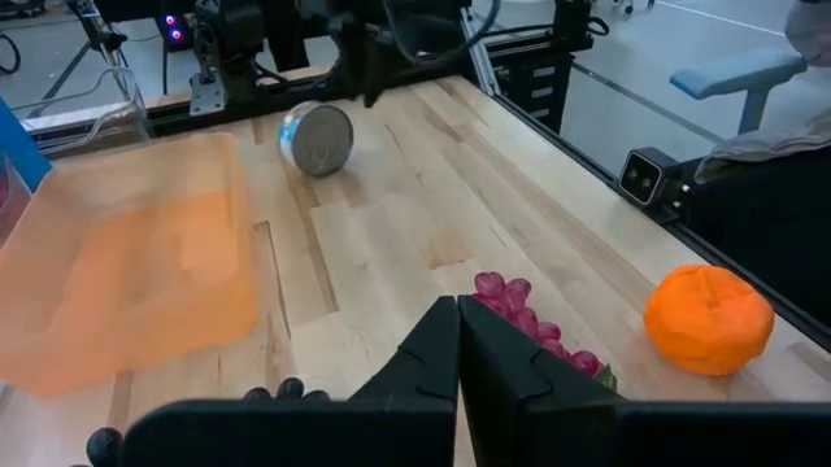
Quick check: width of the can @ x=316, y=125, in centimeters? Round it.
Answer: 8cm
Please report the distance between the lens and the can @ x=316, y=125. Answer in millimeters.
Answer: 479mm
